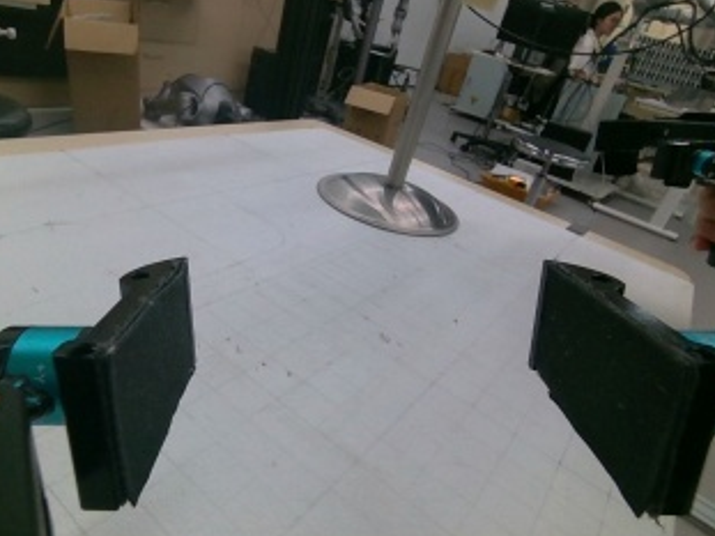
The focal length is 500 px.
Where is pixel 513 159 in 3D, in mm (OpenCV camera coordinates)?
(924, -646, 3059)

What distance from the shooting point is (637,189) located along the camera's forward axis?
3655mm

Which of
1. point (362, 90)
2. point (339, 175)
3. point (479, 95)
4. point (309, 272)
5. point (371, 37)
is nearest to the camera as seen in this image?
point (309, 272)

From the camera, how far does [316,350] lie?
279mm

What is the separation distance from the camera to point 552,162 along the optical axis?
6.452 feet

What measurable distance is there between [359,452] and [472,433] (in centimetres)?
6.5

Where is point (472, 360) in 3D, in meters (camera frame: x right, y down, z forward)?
(0.069, 0.056, 0.312)

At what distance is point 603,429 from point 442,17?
0.428m

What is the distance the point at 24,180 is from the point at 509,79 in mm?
3624

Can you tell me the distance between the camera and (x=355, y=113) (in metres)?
2.909

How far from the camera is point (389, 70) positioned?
366.9cm

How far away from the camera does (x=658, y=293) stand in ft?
1.619

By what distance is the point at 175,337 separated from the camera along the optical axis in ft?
0.298

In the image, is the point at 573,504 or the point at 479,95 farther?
the point at 479,95

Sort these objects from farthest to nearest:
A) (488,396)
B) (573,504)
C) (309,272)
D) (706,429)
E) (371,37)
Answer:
(371,37), (309,272), (488,396), (573,504), (706,429)

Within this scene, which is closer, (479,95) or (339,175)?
(339,175)

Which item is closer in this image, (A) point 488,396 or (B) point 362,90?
(A) point 488,396

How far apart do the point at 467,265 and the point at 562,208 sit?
2824 millimetres

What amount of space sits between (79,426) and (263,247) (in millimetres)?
306

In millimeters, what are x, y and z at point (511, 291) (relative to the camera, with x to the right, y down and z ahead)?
(123, 18, 415)

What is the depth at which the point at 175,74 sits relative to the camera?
105.73 inches

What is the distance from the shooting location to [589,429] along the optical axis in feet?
0.295
